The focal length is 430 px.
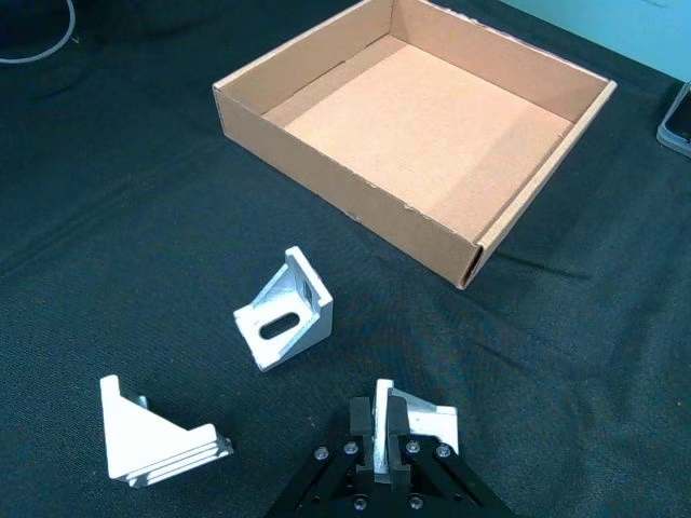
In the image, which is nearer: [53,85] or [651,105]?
[53,85]

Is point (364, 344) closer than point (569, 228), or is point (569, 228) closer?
point (364, 344)

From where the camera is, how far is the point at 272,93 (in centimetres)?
31.3

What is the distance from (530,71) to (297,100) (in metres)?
0.186

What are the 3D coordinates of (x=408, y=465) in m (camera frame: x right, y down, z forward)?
(0.019, 0.062, 0.127)

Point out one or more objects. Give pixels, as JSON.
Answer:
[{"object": "angle iron", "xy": [424, 418]}]

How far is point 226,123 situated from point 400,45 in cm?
19.0

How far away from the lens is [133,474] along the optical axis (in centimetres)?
15.3

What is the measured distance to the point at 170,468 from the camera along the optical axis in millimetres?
163

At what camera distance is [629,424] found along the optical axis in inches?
8.17

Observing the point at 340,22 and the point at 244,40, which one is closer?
the point at 340,22

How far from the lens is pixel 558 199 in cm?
29.0

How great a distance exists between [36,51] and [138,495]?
0.362 m

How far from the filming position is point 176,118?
31.3cm

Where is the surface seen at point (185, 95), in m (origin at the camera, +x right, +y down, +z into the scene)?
(-0.124, -0.128, 0.328)

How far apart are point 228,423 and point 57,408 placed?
79mm

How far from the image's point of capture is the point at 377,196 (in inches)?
9.23

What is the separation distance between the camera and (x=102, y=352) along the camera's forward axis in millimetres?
211
